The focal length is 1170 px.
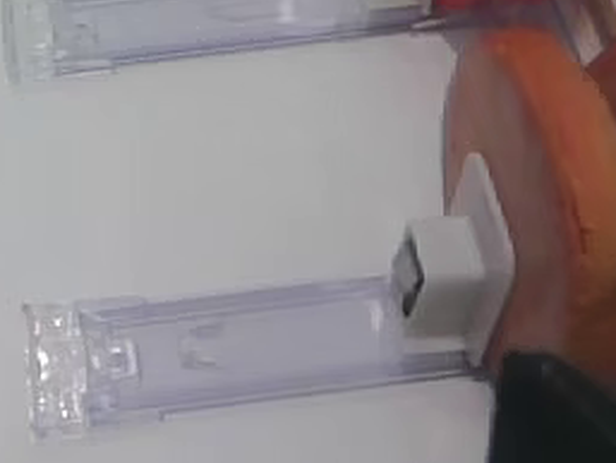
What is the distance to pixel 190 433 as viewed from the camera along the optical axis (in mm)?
331

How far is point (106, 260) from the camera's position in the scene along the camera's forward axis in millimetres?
356

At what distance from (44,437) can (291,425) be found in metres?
0.07

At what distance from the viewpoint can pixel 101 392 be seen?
334 mm

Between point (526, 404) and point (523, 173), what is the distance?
0.18 meters

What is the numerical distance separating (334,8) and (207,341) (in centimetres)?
13.5

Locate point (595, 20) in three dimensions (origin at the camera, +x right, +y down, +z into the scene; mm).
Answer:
(95, -71, 403)

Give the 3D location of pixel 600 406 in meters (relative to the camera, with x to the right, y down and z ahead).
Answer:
(0.025, 0.015, 0.109)

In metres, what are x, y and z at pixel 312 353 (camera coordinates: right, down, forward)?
(0.001, 0.035, 0.344)

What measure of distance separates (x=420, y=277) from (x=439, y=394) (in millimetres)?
43

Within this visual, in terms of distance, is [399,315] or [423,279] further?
[399,315]

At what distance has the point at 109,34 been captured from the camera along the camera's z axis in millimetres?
401

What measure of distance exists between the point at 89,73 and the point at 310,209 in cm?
9.1

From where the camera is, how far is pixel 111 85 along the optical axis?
39.0 centimetres

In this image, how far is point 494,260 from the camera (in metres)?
0.30

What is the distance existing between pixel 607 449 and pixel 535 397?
0.01 meters

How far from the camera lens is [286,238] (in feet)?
1.19

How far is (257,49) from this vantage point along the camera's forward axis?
1.317ft

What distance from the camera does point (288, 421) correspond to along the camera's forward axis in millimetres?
335
